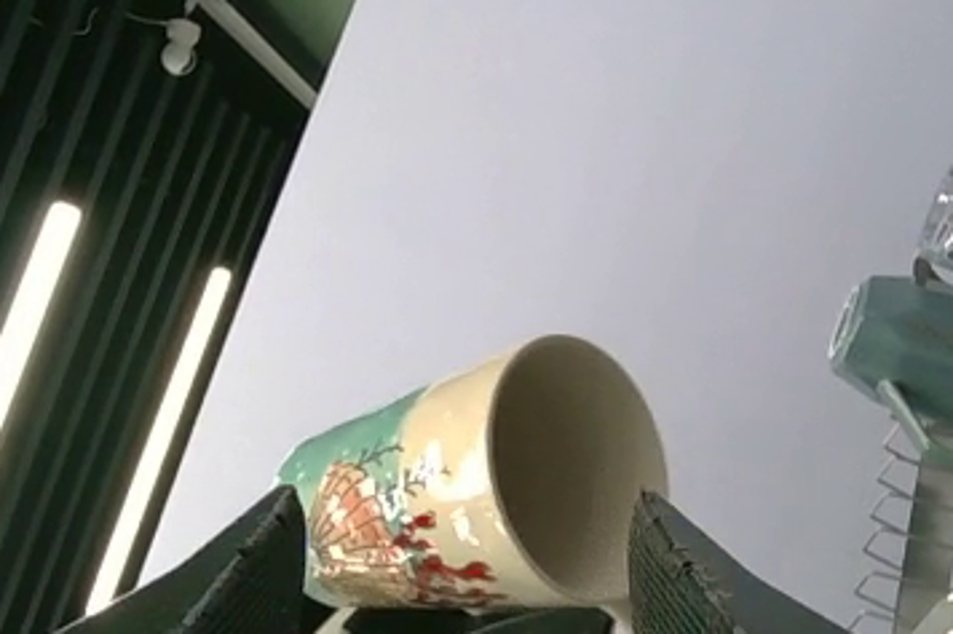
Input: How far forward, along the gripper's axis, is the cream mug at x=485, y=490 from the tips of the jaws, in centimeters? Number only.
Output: 9.8
